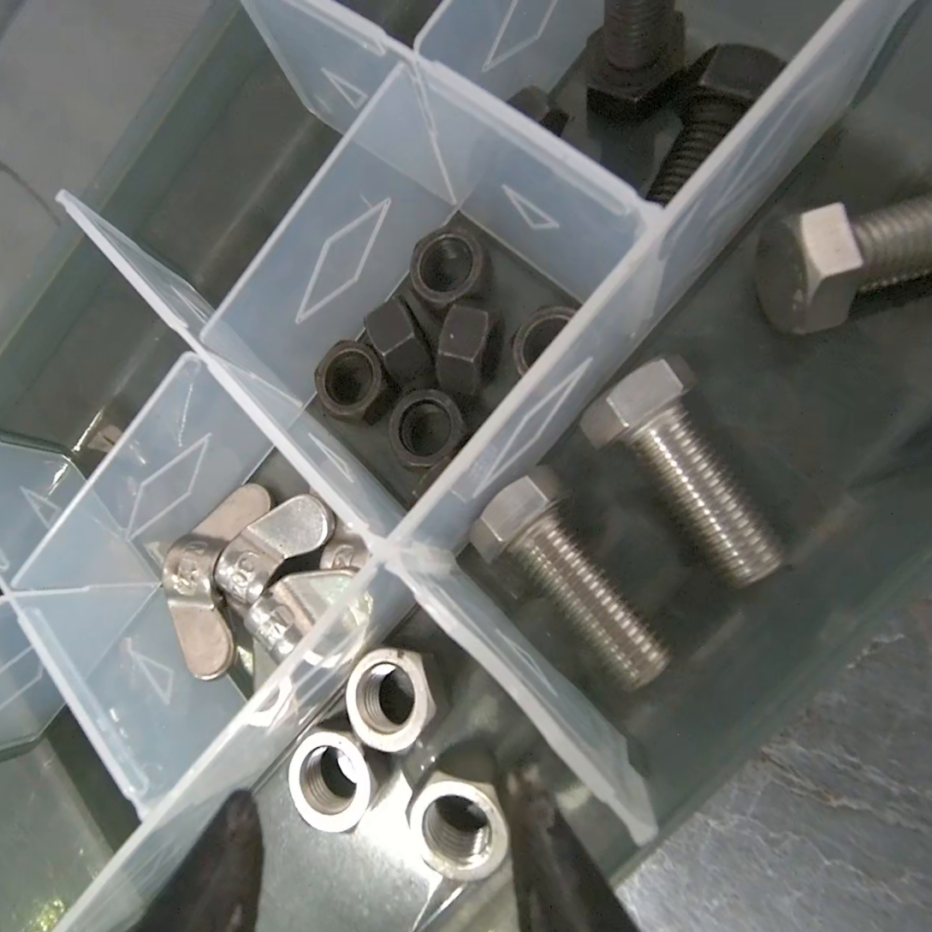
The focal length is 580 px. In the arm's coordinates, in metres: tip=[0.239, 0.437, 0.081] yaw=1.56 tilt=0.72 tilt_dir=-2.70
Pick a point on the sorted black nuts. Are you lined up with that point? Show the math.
Sorted black nuts: pixel (415, 356)
Spot straight below the gripper: (465, 734)
Offset right in the image ≈ -0.005 m
Offset up in the image ≈ 0.094 m
Image right, in the arm's axes = (cos(yaw), sin(yaw)) = (cos(1.56), sin(1.56)) = (0.011, 1.000)
Image up, in the arm's axes = (-sin(yaw), cos(yaw)) = (-1.000, 0.011)
Move = offset right * image right + offset up * image up = -0.005 * (0.011, 1.000) + 0.094 * (-1.000, 0.011) = (-0.094, -0.004) m
Goal = tip + move = (0.239, 0.437) + (-0.094, -0.004) = (0.145, 0.433) m
Distance to move = sqrt((-0.094)^2 + (-0.004)^2) = 0.094 m
Lined up (within 0.02 m)? 0.094 >= 0.02, so no
